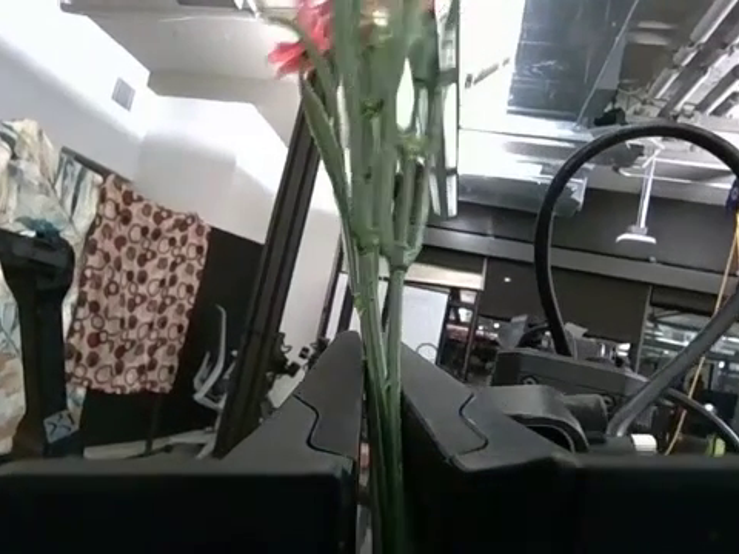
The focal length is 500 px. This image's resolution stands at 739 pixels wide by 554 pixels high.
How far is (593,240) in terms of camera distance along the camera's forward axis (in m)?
4.249

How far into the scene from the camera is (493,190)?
179.08 inches

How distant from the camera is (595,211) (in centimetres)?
428.1

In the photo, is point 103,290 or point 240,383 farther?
point 103,290

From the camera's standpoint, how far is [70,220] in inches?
116.90

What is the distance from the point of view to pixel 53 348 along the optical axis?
62.3cm

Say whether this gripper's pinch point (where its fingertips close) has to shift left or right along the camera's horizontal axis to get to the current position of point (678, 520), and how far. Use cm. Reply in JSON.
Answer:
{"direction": "right", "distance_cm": 2.1}

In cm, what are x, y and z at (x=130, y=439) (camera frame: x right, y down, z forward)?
(-181.5, 123.0, 362.0)

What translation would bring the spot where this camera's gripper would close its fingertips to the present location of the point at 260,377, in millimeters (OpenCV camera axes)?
(-137, 107, 502)

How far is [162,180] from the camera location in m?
4.003

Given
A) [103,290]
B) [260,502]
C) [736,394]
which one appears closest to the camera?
[260,502]

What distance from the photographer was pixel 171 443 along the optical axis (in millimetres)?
3732

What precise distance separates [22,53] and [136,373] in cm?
230.4

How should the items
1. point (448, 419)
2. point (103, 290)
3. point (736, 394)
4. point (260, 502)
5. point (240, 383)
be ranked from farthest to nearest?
point (736, 394), point (103, 290), point (240, 383), point (448, 419), point (260, 502)

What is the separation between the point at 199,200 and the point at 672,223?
3839mm

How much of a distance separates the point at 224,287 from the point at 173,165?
111.2 cm

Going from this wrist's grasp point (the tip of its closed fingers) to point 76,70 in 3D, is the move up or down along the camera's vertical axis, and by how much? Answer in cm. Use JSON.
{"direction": "up", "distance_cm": 148.5}

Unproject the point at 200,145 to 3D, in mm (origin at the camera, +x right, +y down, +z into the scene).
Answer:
(-1417, -1104, 4058)

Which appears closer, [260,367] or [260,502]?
[260,502]

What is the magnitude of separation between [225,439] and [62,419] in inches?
9.68

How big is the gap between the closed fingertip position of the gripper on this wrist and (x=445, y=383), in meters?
0.032

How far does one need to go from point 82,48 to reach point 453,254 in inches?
131.02

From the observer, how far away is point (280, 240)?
2.056 ft

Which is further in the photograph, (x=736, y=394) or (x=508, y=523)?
(x=736, y=394)

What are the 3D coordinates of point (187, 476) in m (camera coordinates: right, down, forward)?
(-0.013, 0.014, 0.033)

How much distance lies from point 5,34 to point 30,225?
132.4 centimetres

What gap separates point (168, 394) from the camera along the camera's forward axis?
12.817ft
